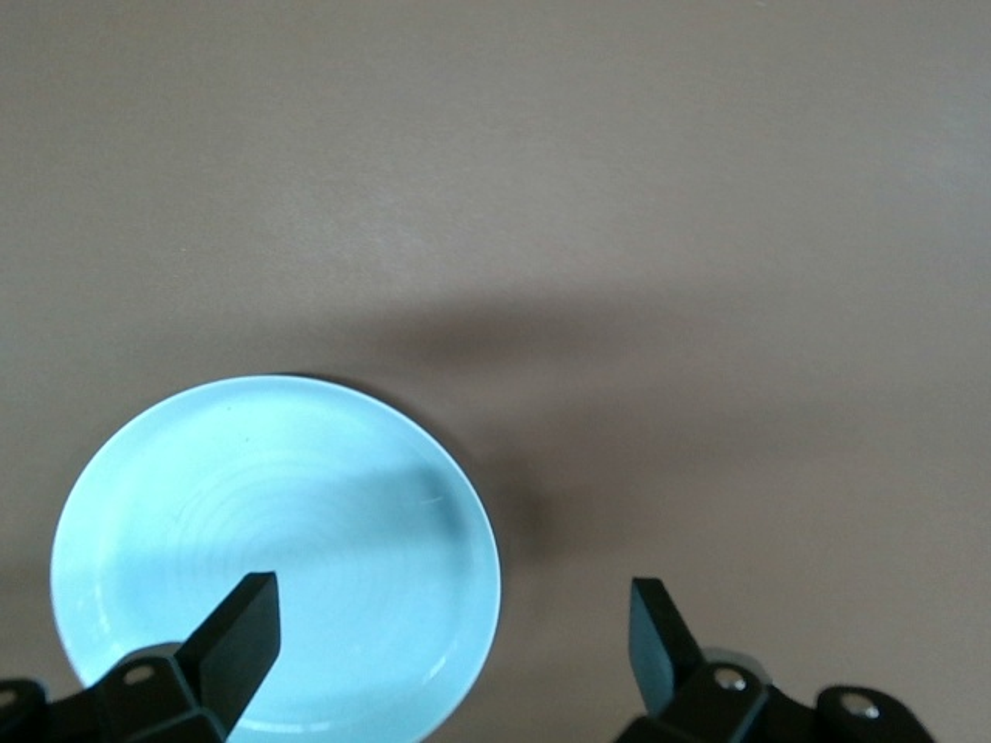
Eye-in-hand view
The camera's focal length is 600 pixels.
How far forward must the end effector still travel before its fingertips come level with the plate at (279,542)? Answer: about 100 mm
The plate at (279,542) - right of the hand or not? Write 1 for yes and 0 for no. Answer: 0
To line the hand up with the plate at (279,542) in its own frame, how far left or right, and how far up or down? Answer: 86 mm to the left; 27 mm down
